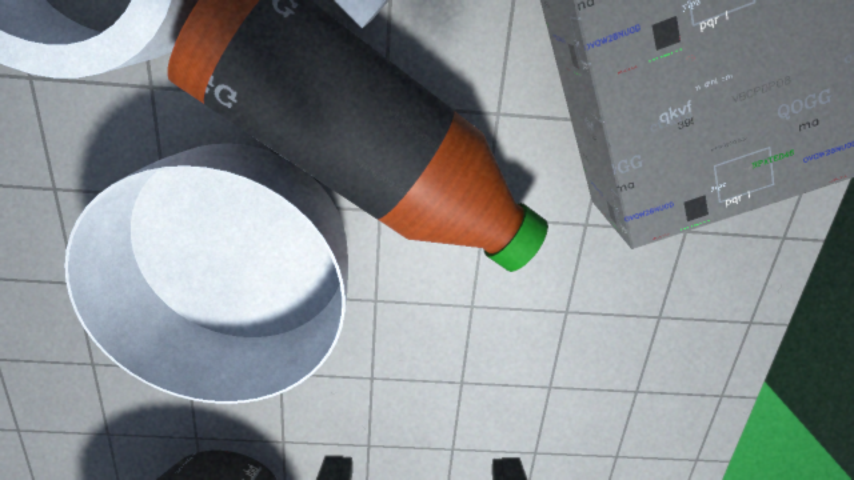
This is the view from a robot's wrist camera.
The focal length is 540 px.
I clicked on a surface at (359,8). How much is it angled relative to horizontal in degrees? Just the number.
0
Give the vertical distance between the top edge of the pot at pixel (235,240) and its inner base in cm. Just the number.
4.7
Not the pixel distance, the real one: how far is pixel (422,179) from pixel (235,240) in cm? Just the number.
12.0
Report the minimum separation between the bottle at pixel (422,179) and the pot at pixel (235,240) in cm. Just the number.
0.9
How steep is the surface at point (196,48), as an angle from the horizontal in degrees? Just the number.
9
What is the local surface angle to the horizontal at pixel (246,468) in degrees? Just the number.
68
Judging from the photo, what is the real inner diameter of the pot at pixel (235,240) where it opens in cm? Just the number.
11.7
